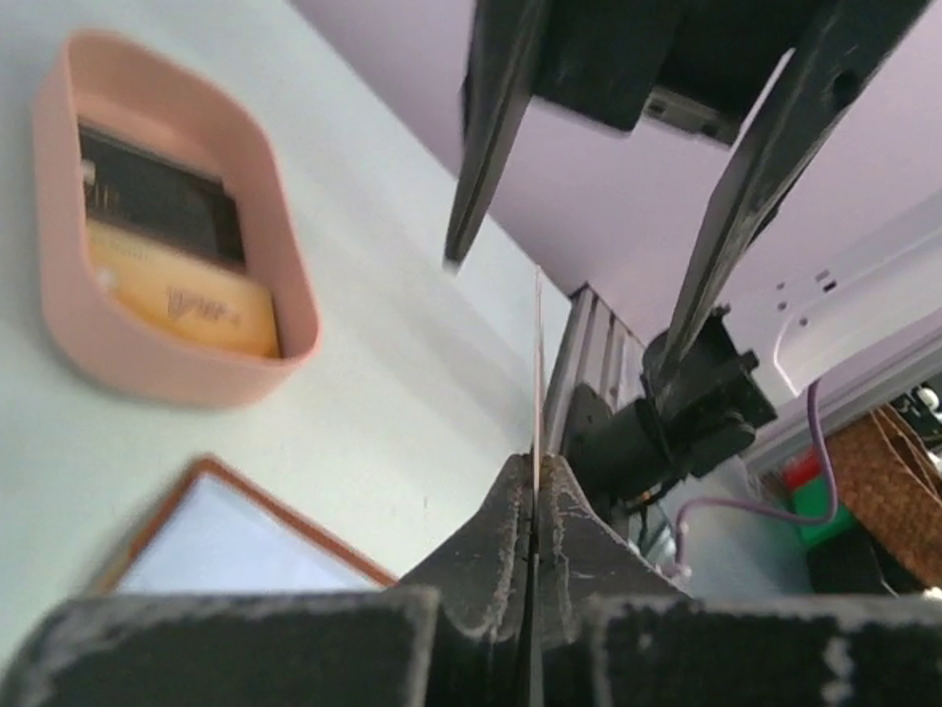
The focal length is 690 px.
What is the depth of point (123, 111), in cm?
34.5
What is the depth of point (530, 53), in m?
0.184
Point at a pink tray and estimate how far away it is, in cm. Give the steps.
Position in the image: (114, 87)
Edge pixels: (39, 224), (287, 211)
Span in the image = √((287 - 39)² + (224 - 211)²) = 248 px
True span ≈ 11.1 cm
Depth = focal length × true span / span in the image = 690 × 11.1 / 248 = 30.9 cm
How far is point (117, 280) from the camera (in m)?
0.272
